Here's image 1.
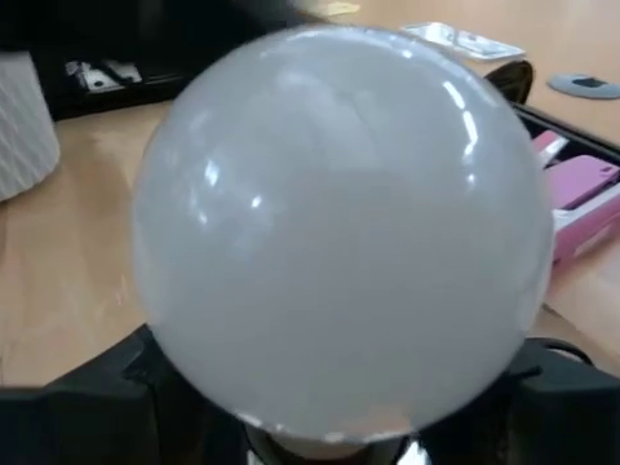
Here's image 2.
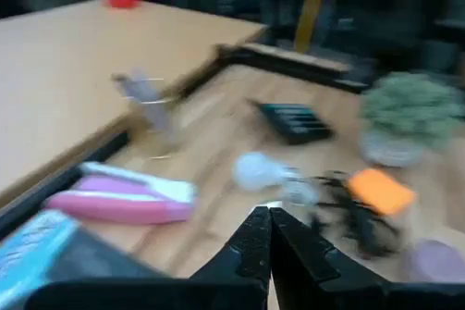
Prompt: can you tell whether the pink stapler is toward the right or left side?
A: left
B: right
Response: A

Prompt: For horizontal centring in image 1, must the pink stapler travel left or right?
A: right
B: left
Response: B

